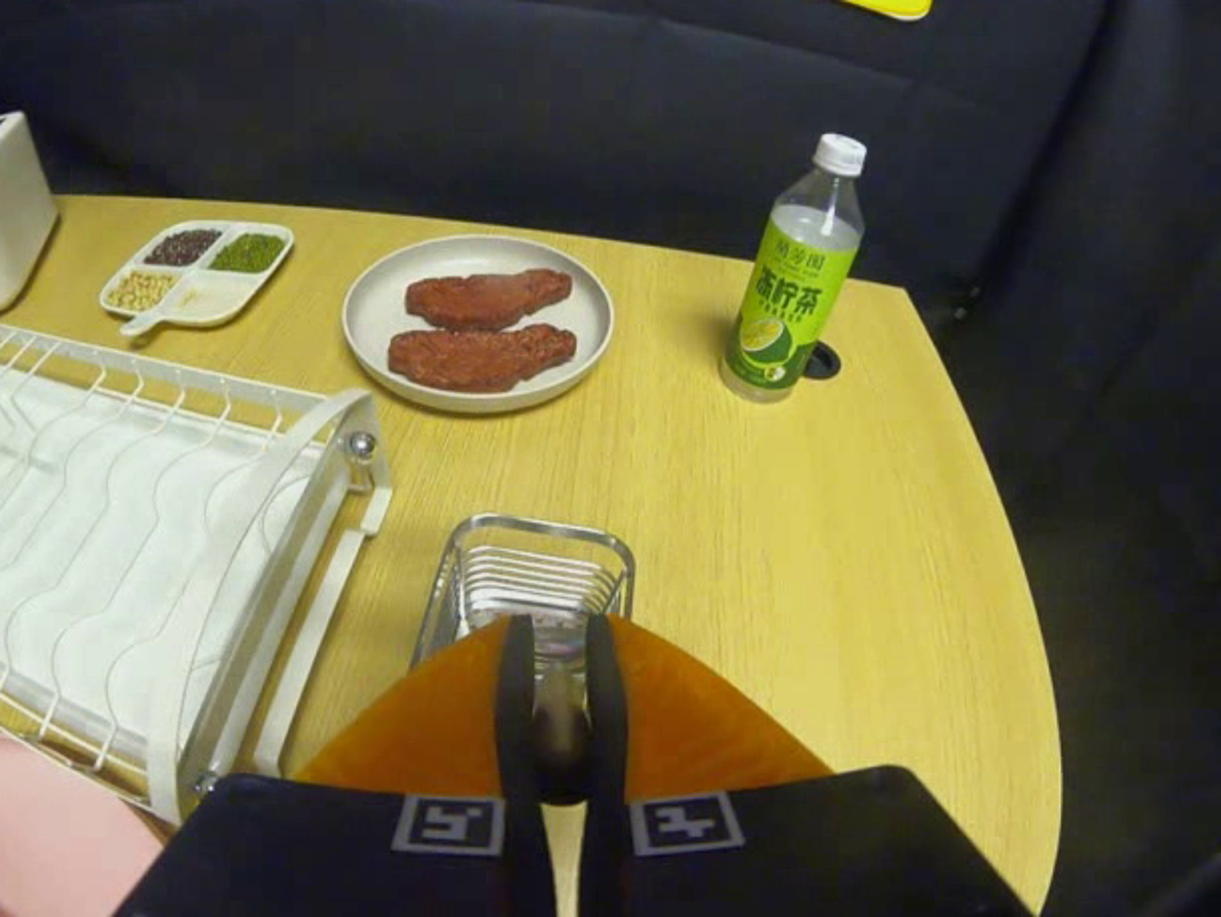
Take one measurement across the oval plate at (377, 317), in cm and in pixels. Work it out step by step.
Actual span ≈ 19.7 cm
Edges: (343, 324), (611, 324)
Span in pixels = 611 - 343 = 268 px
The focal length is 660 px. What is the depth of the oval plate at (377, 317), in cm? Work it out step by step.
Depth = focal length * actual span / span in pixels = 660 * 19.7 / 268 = 48.5 cm
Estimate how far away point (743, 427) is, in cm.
42.9
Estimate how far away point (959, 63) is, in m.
0.532
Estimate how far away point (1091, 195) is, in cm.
54.8
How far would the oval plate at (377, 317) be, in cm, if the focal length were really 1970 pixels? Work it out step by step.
Depth = focal length * actual span / span in pixels = 1970 * 19.7 / 268 = 144.8 cm
